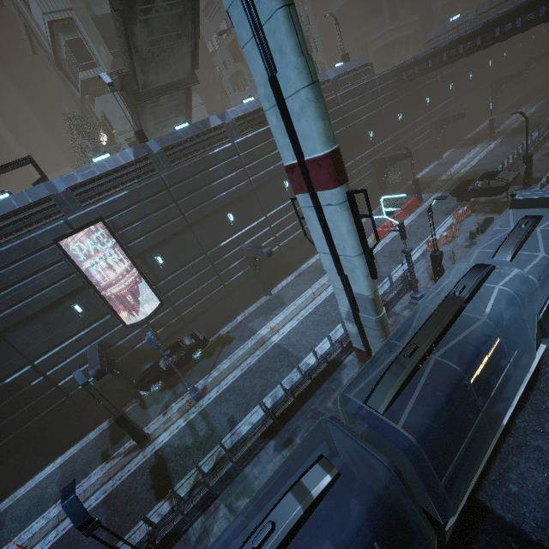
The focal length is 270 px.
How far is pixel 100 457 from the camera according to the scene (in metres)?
15.7

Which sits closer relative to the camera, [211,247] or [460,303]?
[460,303]

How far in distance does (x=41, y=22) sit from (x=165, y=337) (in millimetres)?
37112

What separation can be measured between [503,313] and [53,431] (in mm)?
24064

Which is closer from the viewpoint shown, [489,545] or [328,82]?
[489,545]

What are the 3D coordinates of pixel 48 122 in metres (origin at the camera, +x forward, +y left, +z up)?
(70.12, 57.74, 38.90)

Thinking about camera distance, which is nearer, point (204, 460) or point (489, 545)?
point (489, 545)

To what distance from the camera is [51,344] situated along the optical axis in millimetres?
16141

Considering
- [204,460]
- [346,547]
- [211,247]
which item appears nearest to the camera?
[346,547]

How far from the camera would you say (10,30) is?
65.0m

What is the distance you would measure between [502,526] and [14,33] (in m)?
109

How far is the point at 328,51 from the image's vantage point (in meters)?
53.7

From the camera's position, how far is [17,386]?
15.4m

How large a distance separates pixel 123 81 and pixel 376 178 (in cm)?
2420

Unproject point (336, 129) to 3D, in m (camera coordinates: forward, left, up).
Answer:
(25.67, -5.82, 13.52)

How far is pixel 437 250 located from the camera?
15.1 m

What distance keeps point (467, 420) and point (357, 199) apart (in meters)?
24.2

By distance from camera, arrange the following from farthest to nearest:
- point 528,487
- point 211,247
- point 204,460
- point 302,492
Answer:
point 211,247 > point 204,460 > point 528,487 > point 302,492

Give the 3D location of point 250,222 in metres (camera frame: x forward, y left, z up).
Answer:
(22.25, 1.98, 4.21)

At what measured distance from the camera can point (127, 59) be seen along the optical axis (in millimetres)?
18250

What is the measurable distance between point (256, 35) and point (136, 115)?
64.3 feet

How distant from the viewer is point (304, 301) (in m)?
20.7

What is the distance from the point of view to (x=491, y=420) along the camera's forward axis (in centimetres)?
783
